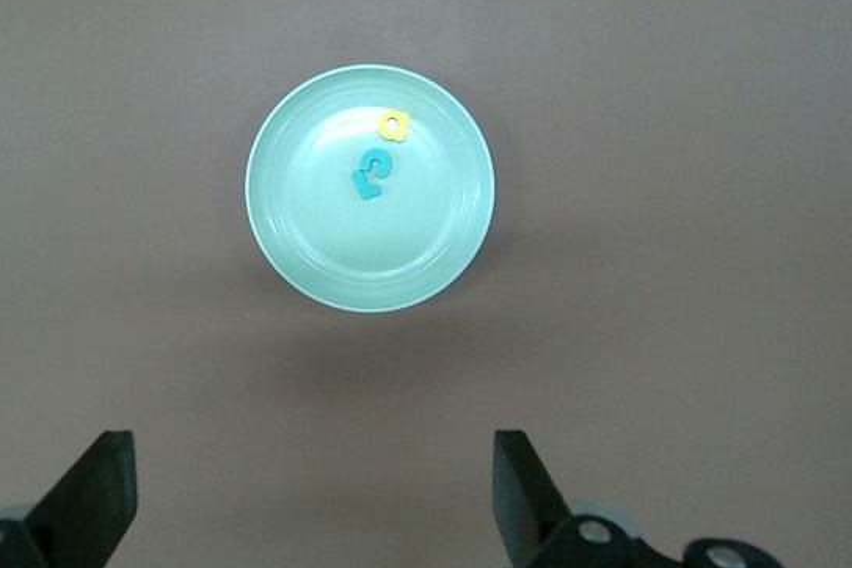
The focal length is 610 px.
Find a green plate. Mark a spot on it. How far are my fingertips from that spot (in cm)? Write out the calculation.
Where the fingertips would meet: at (316, 443), depth ≈ 16.4 cm
Green plate: at (369, 176), depth ≈ 50.1 cm
Ahead = object depth − fingertip depth = 50.1 − 16.4 = 33.7 cm
Right of the fingertips ≈ 2.2 cm
Down from the fingertips ≈ -9.3 cm
Straight-line distance = √(ahead² + right² + down²) = √(33.7² + 2.2² + (-9.3)²) = 35.0 cm
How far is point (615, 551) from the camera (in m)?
0.099
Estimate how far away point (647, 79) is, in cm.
48.8
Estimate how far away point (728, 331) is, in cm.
51.0
